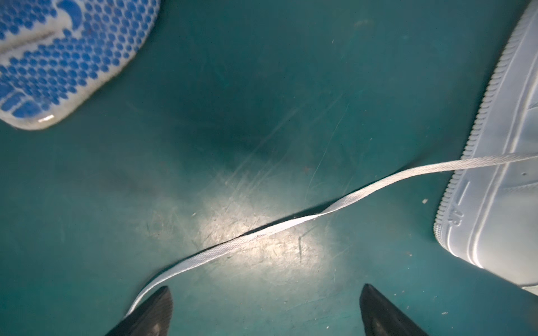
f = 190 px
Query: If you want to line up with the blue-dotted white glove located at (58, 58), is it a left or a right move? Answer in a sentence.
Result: To line up with the blue-dotted white glove located at (58, 58), the gripper must shift left.
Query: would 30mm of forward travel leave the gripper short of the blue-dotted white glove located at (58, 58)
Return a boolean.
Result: True
